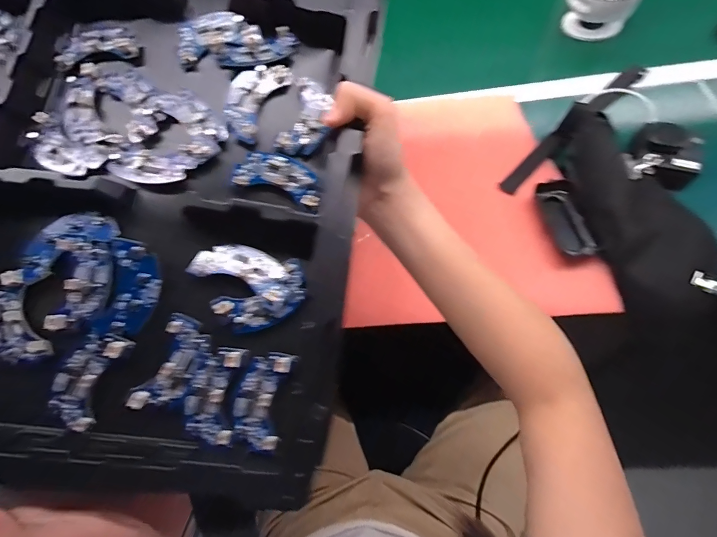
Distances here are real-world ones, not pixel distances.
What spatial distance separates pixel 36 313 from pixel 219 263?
0.120 m

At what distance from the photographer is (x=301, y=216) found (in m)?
0.237

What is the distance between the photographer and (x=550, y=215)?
0.460 meters

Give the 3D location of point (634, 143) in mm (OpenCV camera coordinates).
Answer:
(394, -178, 498)

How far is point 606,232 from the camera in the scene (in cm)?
41.9

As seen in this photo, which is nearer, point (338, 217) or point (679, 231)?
point (338, 217)

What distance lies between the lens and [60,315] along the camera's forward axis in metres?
0.224

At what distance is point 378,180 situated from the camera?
0.878 feet

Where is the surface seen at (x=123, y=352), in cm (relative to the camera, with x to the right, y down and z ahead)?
(-15.3, 5.5, 22.7)

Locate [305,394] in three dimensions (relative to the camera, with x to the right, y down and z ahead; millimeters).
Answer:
(-36, 85, 237)

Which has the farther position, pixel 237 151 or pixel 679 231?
pixel 679 231

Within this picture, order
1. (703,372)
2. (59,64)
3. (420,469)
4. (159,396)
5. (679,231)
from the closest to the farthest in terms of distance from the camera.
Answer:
1. (159,396)
2. (59,64)
3. (679,231)
4. (420,469)
5. (703,372)

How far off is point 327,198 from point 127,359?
17.2cm

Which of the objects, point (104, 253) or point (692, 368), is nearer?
point (104, 253)

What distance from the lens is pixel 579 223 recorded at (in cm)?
44.1

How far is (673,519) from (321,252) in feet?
4.801

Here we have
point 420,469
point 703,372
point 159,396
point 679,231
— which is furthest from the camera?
point 703,372

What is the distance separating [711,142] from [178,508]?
79.6cm

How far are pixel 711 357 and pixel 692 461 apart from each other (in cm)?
30.6

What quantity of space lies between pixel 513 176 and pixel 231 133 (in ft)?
1.306

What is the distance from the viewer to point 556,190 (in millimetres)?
468

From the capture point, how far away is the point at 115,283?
232mm

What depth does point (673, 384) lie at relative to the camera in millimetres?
1073
